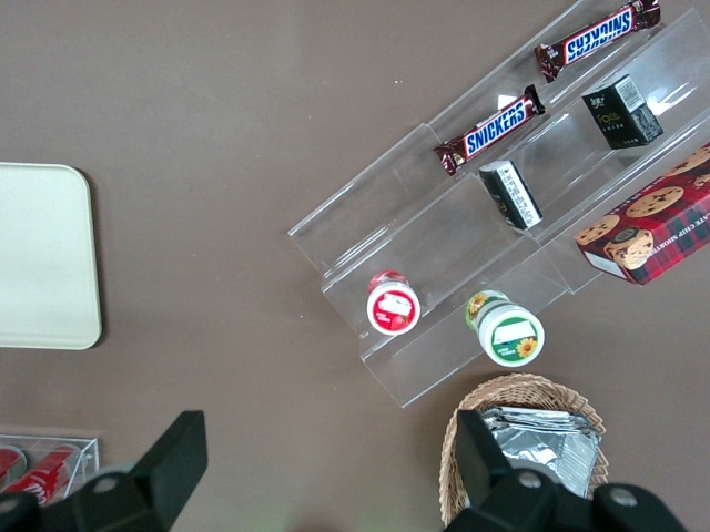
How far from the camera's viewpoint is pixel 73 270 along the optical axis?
1.941 feet

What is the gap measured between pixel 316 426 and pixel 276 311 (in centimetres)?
18.1

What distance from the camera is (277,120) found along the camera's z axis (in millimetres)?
557

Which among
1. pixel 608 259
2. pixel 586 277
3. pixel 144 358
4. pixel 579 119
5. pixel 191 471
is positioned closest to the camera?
pixel 191 471

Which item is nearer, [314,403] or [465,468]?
[465,468]

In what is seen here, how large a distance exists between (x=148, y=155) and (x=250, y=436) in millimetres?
413

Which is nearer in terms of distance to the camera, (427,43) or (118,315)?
(427,43)

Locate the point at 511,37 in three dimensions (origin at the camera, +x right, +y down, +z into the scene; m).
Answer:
(0.184, -0.277, 0.543)

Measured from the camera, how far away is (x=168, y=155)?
0.56 m

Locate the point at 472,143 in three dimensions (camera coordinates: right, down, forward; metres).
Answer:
(0.122, -0.133, 0.489)

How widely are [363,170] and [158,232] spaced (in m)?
0.28

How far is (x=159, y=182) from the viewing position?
1.877 ft

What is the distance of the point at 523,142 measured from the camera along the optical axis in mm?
542

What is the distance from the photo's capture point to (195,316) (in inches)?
24.00

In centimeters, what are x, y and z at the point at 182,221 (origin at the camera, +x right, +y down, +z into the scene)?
(-23.7, -5.5, 58.3)

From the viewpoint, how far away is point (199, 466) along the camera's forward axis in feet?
0.44

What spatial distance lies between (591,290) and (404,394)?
299 millimetres

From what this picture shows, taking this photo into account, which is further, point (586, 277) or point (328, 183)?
point (328, 183)

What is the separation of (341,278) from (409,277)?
0.334 ft

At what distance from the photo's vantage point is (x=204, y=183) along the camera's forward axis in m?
0.57

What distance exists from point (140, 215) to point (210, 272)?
0.376ft

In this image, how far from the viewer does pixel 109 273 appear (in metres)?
0.60

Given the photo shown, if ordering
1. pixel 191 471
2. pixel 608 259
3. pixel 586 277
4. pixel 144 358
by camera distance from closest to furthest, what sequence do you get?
pixel 191 471
pixel 608 259
pixel 586 277
pixel 144 358
